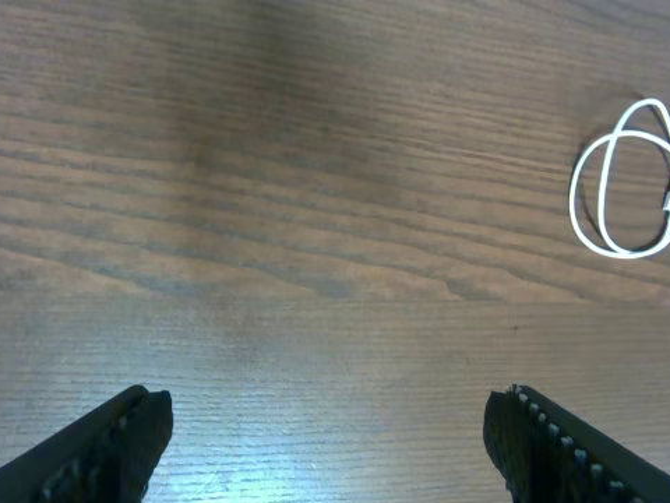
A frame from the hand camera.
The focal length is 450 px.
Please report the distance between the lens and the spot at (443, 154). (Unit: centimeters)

It's 28.0 cm away.

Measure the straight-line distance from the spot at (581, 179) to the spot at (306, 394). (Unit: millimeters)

Roughly 229 mm in a straight line.

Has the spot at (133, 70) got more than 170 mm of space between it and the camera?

Yes

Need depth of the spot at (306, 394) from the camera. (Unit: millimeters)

I'd say 249 mm.

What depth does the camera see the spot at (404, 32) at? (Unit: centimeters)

Somewhere near 27.8 cm.

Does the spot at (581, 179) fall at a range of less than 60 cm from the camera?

Yes

